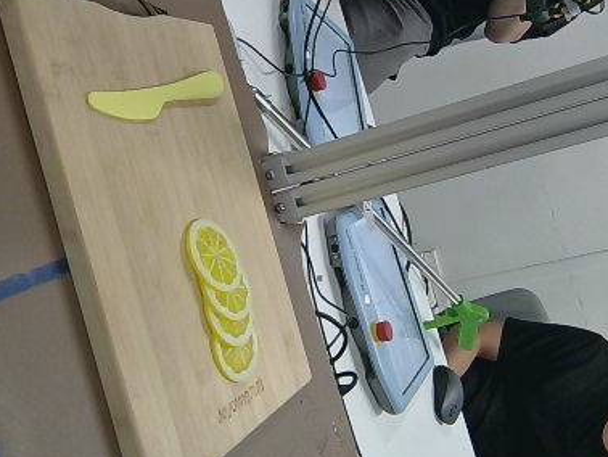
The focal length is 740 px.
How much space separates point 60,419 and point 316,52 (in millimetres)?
798

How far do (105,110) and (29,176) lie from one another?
73 mm

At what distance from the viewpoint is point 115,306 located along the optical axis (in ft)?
1.511

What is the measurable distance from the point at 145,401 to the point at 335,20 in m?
0.998

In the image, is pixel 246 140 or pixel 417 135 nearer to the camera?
pixel 417 135

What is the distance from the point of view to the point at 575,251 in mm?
2481

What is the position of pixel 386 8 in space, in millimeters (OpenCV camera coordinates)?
(176, -467, 1562)

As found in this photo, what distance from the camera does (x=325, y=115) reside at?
3.566 feet

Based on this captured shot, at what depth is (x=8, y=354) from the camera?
404mm

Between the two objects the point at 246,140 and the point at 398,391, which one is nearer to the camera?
the point at 246,140

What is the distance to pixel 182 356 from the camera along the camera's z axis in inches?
20.07

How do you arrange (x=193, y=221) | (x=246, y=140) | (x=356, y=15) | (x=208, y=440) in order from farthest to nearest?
(x=356, y=15) → (x=246, y=140) → (x=193, y=221) → (x=208, y=440)

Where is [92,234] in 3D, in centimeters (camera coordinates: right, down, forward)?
(-13.0, 0.3, 45.7)

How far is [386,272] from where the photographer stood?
1165 millimetres

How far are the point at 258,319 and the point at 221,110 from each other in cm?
18.0

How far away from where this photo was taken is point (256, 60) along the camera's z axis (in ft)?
3.269

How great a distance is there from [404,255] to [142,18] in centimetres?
71.7

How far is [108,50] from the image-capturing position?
512 mm

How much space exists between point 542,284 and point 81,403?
2305 mm

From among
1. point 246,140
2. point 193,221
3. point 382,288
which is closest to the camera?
point 193,221

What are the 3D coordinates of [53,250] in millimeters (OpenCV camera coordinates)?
(-150, 13, 449)

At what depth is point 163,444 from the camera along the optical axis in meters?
0.472

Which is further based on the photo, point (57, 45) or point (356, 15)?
point (356, 15)
